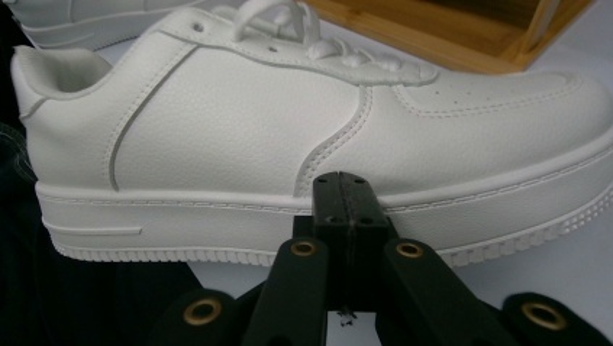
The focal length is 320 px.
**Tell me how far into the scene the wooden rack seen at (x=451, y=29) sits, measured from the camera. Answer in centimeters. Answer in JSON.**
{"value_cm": 27.6}

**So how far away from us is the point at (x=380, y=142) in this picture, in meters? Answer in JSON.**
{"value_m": 0.104}

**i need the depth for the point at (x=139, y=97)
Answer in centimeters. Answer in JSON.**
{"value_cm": 11.0}

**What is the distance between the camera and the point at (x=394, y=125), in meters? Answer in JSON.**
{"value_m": 0.107}

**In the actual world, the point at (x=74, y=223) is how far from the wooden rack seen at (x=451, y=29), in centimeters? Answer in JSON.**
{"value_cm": 30.7}

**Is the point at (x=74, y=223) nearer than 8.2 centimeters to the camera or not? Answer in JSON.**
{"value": false}

